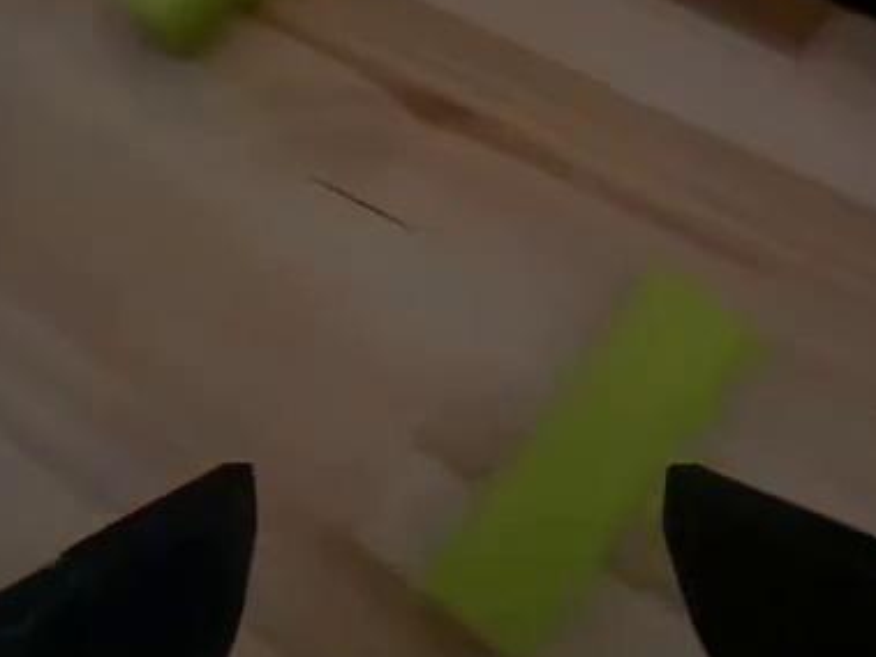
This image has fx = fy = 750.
[request] Which way, up or down in its own camera frame, should the end effector shift to point directly at the yellow-green block near 523,560?
[reply] down
[request] In image terms, is the yellow-green block near 523,560 left of the end effector? Return a boolean.
[reply] False
